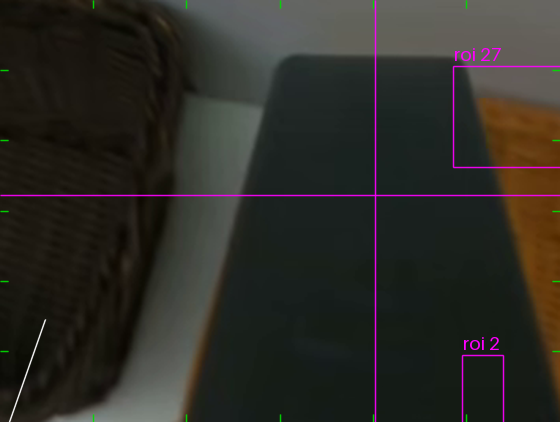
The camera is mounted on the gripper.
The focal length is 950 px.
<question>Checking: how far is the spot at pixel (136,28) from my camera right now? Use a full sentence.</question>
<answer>From the viewpoint of this photo, the spot at pixel (136,28) is 43.2 centimetres away.</answer>
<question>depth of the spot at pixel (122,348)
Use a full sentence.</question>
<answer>Along the camera's viewing axis, the spot at pixel (122,348) is 44.4 centimetres out.</answer>
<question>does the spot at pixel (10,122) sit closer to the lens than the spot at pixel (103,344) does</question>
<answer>Nope</answer>
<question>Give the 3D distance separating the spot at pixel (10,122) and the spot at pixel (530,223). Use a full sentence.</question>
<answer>Going straight from the spot at pixel (10,122) to the spot at pixel (530,223) covers 27.7 centimetres.</answer>
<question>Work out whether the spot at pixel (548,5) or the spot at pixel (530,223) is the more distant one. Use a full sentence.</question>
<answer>Between the spot at pixel (548,5) and the spot at pixel (530,223), the more distant from the lens is the spot at pixel (530,223).</answer>
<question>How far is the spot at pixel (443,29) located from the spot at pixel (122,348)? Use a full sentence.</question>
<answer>A straight line from the spot at pixel (443,29) to the spot at pixel (122,348) would be 20.5 centimetres long.</answer>
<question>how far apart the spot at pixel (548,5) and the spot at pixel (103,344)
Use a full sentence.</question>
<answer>The direct distance between the spot at pixel (548,5) and the spot at pixel (103,344) works out to 22.7 centimetres.</answer>
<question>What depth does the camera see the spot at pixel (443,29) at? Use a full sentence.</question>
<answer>Along the camera's viewing axis, the spot at pixel (443,29) is 40.5 centimetres out.</answer>
